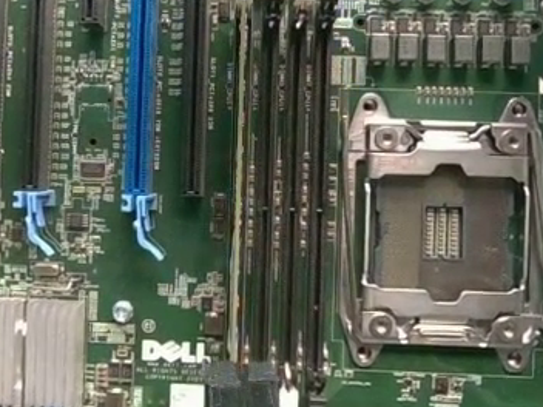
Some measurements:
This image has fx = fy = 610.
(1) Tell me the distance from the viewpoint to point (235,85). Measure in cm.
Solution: 23.3 cm
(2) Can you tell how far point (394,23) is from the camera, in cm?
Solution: 23.6 cm
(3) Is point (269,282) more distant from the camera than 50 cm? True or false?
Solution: False
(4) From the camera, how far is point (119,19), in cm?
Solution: 23.2 cm
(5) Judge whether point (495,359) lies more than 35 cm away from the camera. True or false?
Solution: False
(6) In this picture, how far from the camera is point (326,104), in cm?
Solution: 23.5 cm
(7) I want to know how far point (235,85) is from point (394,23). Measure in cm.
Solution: 6.6 cm
